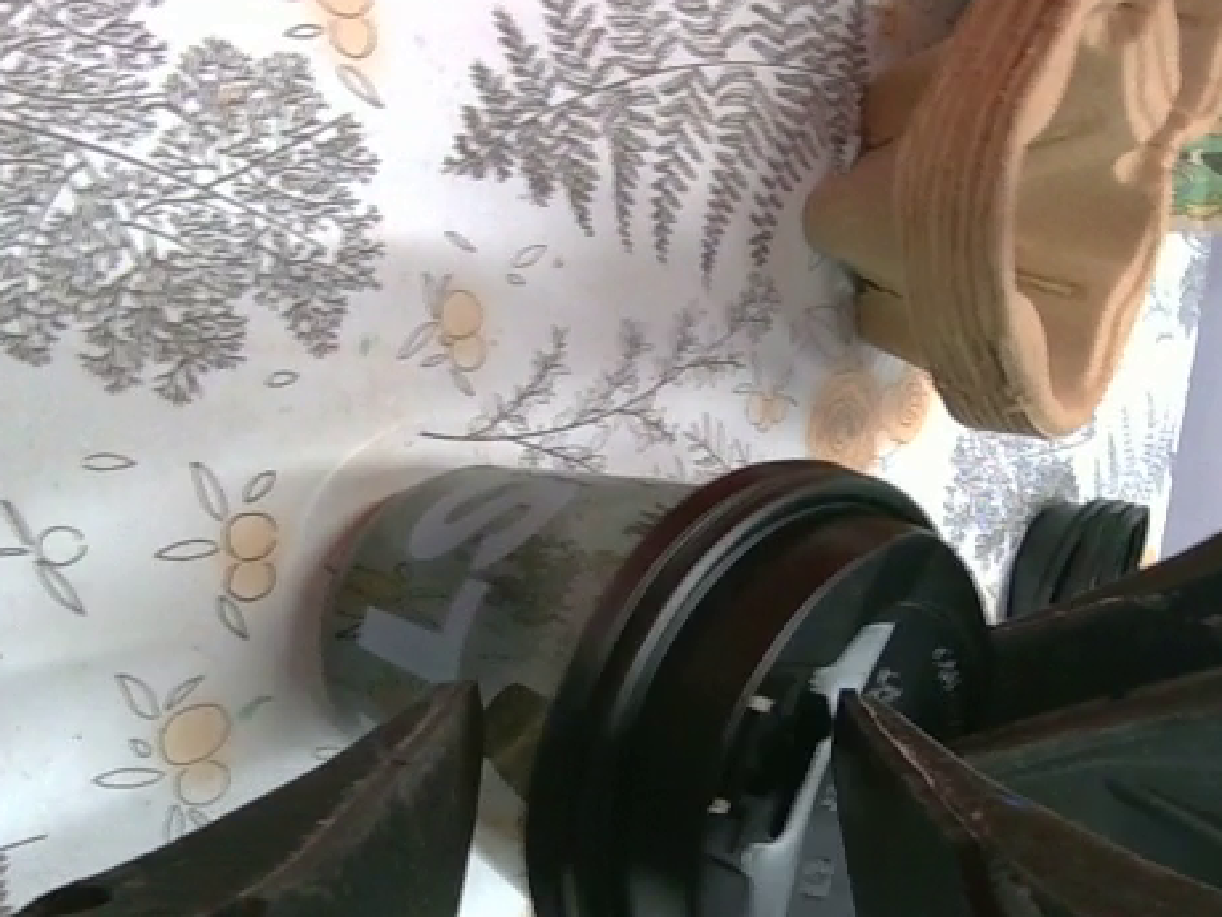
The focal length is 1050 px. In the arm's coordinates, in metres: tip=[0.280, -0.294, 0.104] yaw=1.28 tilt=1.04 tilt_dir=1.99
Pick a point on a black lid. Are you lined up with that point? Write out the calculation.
Black lid: pixel (798, 583)
Going straight down, the gripper lands at: (531, 672)
Error right in the image ~ 0.010 m
Error up in the image ~ 0.020 m
Image right, in the arm's axes = (cos(yaw), sin(yaw)) = (cos(1.28), sin(1.28)) = (0.287, 0.958)
Image up, in the arm's axes = (-sin(yaw), cos(yaw)) = (-0.958, 0.287)
Move = error right * image right + error up * image up = 0.010 * (0.287, 0.958) + 0.020 * (-0.958, 0.287) = (-0.016, 0.015) m
Target = tip + move = (0.280, -0.294) + (-0.016, 0.015) = (0.264, -0.279) m
Distance to move = sqrt((-0.016)**2 + 0.015**2) = 0.022 m
Lined up (within 0.02 m)? 0.022 >= 0.02, so no
